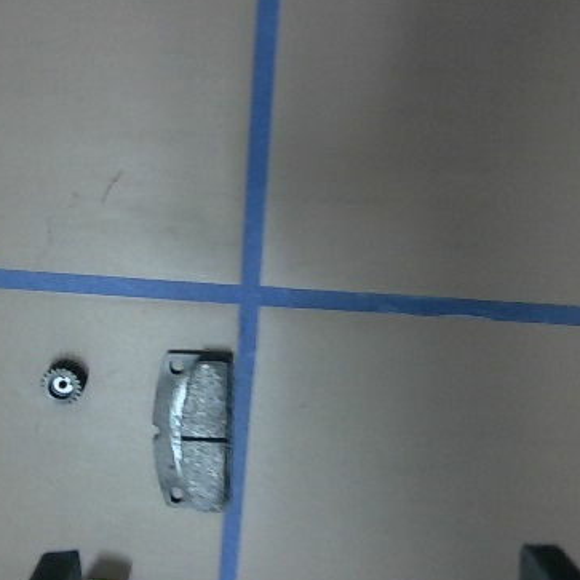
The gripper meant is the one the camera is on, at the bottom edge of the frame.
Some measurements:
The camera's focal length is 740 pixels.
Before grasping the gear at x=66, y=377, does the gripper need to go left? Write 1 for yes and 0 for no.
1
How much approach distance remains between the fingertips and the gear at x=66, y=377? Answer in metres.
0.22 metres
